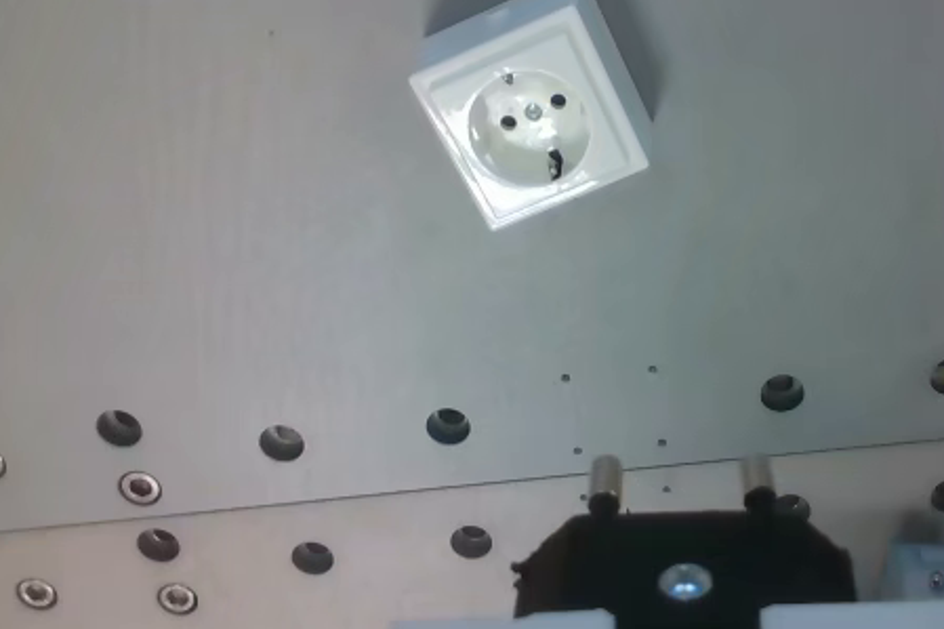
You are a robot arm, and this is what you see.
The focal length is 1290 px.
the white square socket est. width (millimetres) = 66
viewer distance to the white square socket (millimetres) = 426
